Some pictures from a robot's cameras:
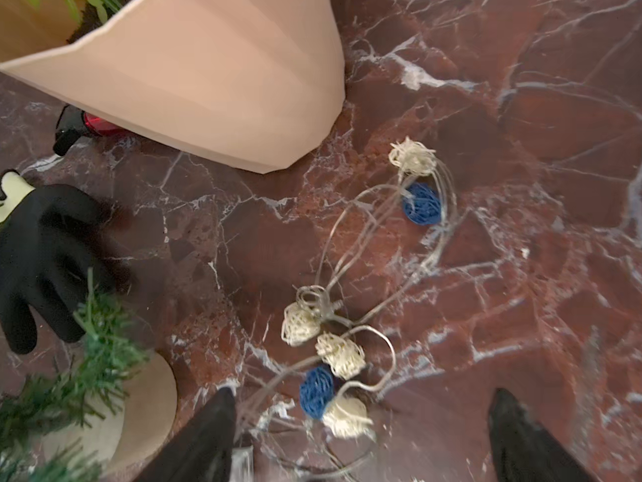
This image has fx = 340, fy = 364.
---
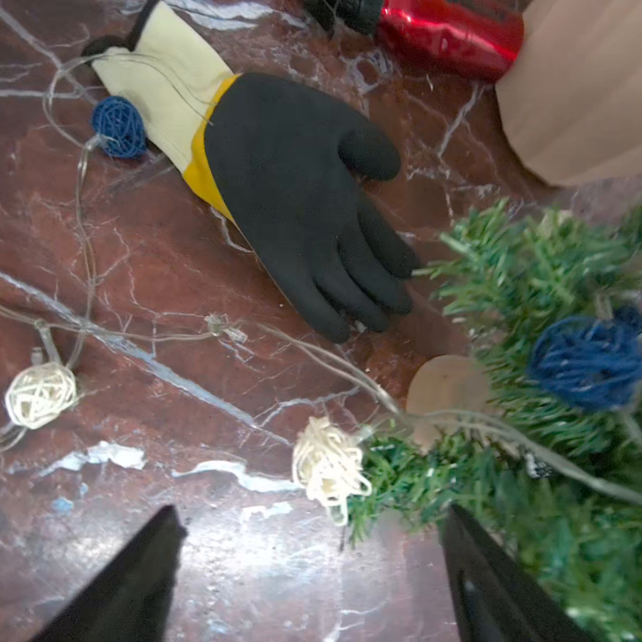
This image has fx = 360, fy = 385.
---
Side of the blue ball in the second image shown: left.
